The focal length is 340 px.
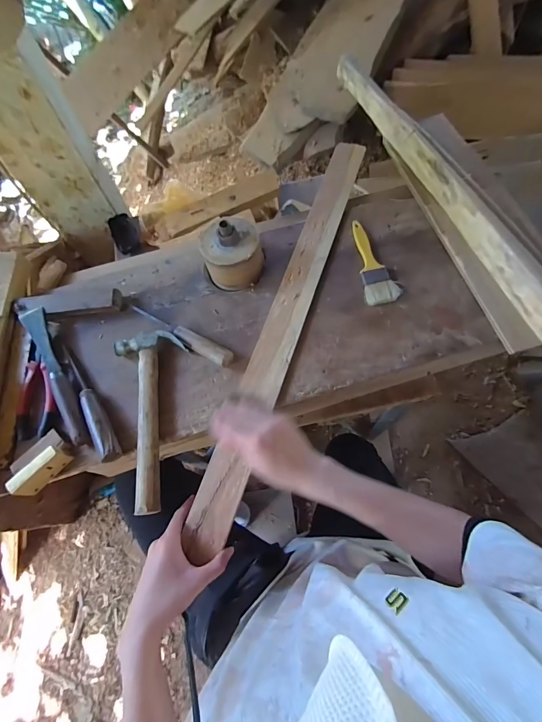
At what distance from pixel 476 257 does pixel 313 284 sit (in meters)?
0.27

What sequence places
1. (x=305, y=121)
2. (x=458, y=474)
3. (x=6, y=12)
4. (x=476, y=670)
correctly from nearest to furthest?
(x=476, y=670) → (x=6, y=12) → (x=458, y=474) → (x=305, y=121)

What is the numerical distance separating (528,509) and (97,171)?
1482mm

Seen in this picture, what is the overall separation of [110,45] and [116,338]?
1.68 m

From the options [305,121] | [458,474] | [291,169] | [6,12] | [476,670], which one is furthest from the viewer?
[291,169]

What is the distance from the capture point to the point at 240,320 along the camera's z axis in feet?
1.95

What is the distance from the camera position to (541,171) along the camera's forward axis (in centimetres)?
146.3

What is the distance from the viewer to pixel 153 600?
0.41 m

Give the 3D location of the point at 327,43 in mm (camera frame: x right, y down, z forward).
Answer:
(256, -1431, 1544)

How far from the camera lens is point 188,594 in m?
0.42

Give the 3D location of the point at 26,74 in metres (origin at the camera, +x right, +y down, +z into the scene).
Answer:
(-0.396, -0.465, 0.556)

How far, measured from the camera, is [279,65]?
1815 millimetres

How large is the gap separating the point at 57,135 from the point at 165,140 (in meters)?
1.89

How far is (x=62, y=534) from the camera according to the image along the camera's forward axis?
4.227 feet

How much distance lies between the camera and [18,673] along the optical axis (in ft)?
3.98

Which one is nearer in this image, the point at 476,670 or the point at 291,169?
the point at 476,670

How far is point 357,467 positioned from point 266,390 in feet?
1.13

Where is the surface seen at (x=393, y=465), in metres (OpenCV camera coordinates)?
(0.418, 0.358, 1.171)

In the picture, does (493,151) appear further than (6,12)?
Yes

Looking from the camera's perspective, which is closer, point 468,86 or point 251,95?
point 468,86

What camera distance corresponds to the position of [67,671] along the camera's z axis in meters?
1.12

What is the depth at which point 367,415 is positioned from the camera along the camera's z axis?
1.04m

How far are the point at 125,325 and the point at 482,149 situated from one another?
1.78m
